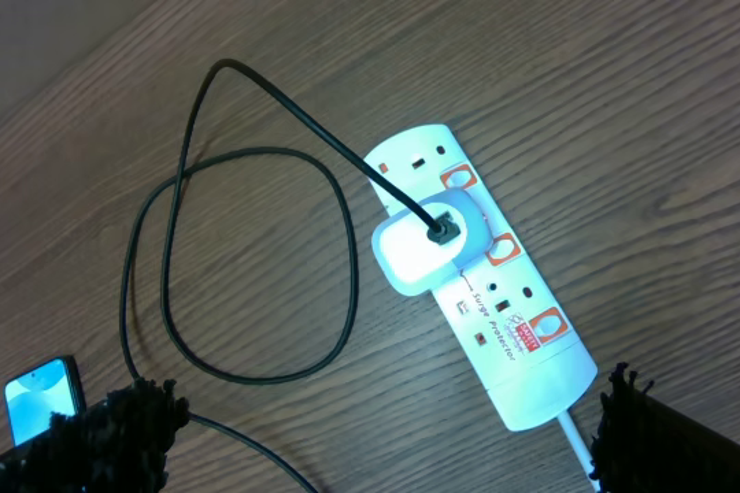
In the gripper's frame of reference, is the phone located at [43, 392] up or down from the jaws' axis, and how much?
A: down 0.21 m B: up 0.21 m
A
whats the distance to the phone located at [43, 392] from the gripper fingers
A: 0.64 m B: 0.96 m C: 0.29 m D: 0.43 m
D
